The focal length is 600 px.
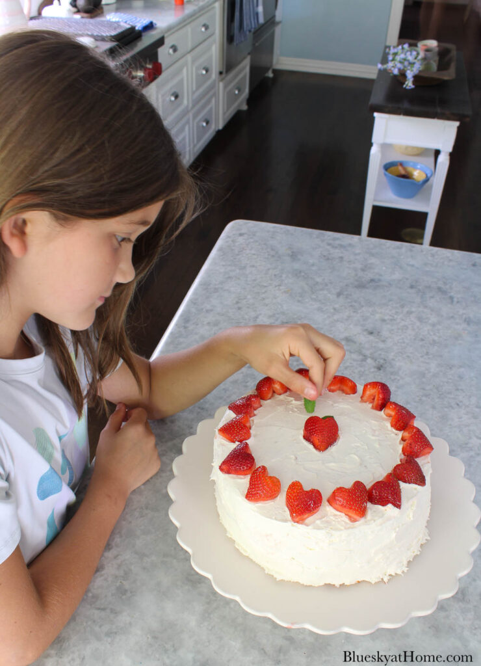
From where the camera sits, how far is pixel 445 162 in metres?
2.53

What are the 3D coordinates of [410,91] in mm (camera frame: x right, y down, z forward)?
(745, -1058, 2645)

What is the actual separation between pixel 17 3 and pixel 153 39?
71 cm

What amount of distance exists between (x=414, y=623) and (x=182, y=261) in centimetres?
245

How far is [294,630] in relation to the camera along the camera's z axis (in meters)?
0.72

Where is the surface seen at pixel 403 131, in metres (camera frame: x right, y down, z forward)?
(0.70, -0.86, 2.58)

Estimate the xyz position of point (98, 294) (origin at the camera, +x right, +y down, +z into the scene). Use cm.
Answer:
(-18, -5, 75)

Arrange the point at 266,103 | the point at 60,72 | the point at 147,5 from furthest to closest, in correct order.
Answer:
the point at 266,103
the point at 147,5
the point at 60,72

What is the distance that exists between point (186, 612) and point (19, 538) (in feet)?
0.72

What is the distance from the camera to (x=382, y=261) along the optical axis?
1.40m

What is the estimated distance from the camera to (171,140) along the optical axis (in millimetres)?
748

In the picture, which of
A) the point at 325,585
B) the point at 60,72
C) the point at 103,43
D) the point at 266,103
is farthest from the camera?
the point at 266,103

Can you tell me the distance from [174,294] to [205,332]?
63.3 inches

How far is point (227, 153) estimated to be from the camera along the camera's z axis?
4105mm

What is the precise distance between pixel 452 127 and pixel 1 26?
1773 millimetres

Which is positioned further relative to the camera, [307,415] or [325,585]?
[307,415]

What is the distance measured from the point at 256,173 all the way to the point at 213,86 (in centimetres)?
65

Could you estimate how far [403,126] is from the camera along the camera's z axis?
8.42ft

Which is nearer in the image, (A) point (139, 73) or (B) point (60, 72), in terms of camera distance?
(B) point (60, 72)

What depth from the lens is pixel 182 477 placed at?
2.84ft

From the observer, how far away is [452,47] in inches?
122

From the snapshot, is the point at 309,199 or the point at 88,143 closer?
the point at 88,143

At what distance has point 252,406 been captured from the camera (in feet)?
2.99
